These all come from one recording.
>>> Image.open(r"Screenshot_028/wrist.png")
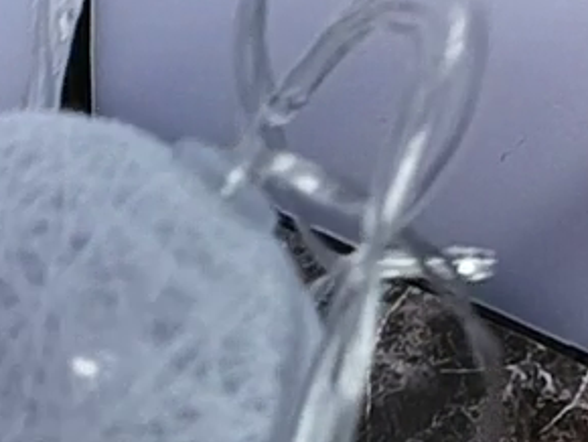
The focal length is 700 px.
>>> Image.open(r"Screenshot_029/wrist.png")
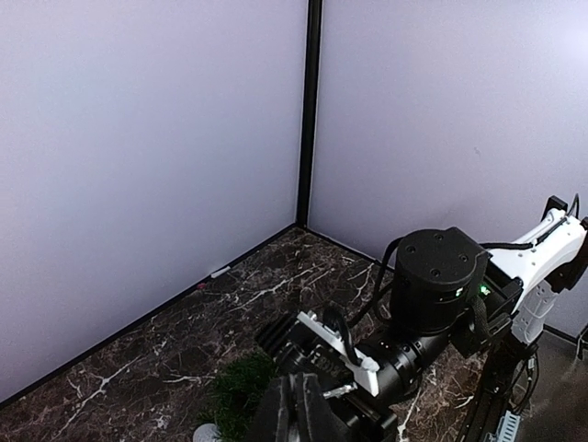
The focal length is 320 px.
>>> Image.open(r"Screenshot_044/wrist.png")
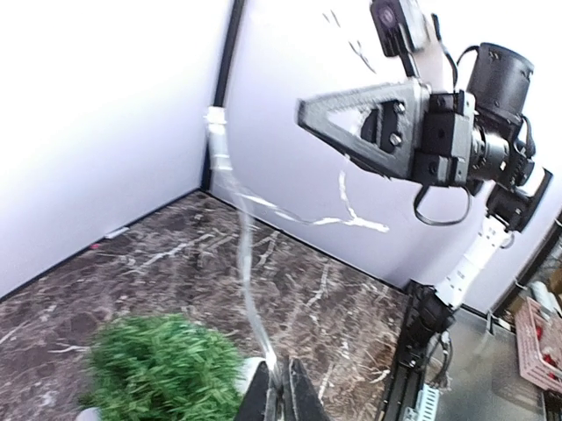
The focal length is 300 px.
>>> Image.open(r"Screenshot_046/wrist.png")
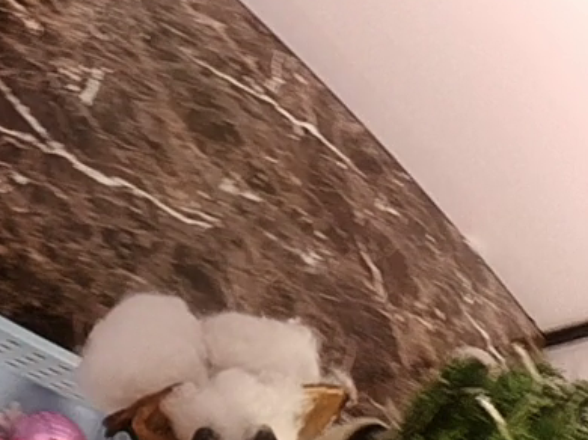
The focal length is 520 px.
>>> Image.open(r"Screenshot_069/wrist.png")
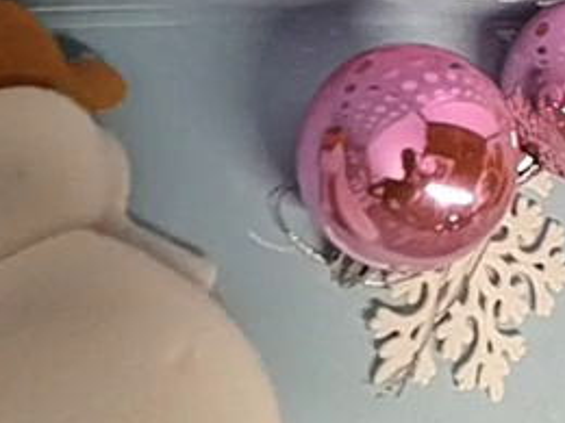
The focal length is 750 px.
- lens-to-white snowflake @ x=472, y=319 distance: 0.198 m.
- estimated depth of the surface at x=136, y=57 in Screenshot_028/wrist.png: 0.771 m.
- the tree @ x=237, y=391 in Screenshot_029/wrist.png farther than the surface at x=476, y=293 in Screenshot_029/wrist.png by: 0.093 m.
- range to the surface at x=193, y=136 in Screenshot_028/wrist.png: 0.775 m.
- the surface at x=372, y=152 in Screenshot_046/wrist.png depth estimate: 0.671 m.
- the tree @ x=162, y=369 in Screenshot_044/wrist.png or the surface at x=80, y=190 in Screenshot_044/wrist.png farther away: The surface at x=80, y=190 in Screenshot_044/wrist.png.
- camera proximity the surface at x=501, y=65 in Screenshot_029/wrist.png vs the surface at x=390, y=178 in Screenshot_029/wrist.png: The surface at x=501, y=65 in Screenshot_029/wrist.png.
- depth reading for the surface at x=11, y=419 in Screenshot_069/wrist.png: 0.127 m.
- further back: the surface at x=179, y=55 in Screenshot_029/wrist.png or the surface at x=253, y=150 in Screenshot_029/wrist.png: The surface at x=253, y=150 in Screenshot_029/wrist.png.
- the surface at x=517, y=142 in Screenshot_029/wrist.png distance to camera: 0.577 m.
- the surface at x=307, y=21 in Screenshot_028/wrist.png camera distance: 0.626 m.
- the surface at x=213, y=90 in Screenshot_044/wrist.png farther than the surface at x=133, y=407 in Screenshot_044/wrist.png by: 0.661 m.
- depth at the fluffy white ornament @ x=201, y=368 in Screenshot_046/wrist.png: 0.107 m.
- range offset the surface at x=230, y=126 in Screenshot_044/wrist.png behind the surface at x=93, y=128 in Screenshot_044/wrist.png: 0.361 m.
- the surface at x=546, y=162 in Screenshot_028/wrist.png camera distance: 0.553 m.
